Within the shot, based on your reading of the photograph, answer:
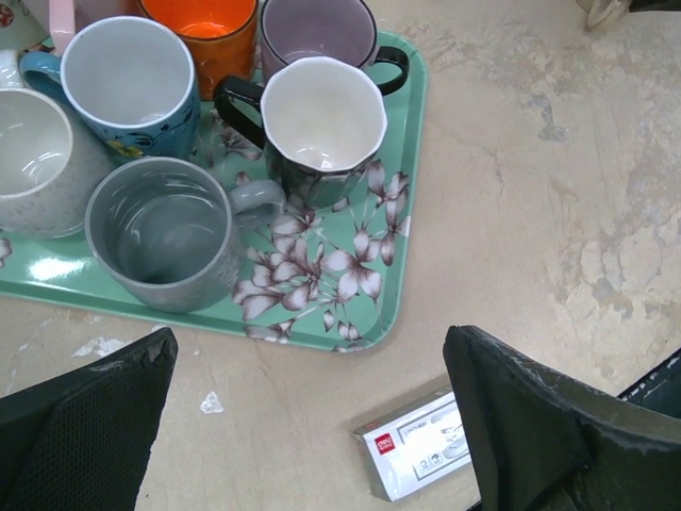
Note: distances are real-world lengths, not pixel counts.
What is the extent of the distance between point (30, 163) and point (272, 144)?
0.597 ft

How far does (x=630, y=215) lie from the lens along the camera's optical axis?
0.46 m

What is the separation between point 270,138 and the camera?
29.1 centimetres

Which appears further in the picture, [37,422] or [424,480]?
[424,480]

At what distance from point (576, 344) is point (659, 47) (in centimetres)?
37.0

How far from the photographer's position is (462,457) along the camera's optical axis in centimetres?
34.5

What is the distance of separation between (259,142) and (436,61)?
22.2 centimetres

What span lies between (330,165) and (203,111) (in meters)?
0.17

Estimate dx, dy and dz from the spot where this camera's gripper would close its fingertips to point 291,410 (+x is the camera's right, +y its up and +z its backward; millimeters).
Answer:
(-33, -98, -217)

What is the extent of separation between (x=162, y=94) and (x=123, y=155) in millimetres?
52

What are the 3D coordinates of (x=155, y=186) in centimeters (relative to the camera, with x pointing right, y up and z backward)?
(-13.4, 5.0, -33.3)

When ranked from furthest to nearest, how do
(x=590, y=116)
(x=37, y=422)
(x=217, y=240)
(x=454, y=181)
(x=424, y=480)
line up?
(x=590, y=116)
(x=454, y=181)
(x=217, y=240)
(x=424, y=480)
(x=37, y=422)

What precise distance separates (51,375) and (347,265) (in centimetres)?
24.4

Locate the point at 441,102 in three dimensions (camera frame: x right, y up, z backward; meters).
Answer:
(0.100, 0.152, -0.455)

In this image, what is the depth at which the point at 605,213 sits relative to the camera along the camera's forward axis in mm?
458

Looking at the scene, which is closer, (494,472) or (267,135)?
(494,472)

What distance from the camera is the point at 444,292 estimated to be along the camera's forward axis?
0.41 meters

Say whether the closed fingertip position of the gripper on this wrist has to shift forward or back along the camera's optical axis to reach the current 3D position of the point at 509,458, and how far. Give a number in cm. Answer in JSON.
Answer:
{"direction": "back", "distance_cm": 3.8}

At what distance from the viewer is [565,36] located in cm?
50.2

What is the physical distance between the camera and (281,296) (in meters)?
0.38

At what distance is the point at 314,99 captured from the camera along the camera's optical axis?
0.995 ft

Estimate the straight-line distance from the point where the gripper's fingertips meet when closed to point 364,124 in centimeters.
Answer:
19.5

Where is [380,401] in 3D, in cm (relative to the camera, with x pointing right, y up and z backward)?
(3.3, -12.1, -37.9)

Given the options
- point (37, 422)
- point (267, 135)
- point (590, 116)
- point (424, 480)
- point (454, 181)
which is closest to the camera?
point (37, 422)

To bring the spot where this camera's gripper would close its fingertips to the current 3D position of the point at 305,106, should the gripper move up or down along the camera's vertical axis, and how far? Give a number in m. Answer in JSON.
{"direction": "up", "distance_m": 0.124}

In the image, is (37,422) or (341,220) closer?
(37,422)

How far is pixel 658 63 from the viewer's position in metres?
0.52
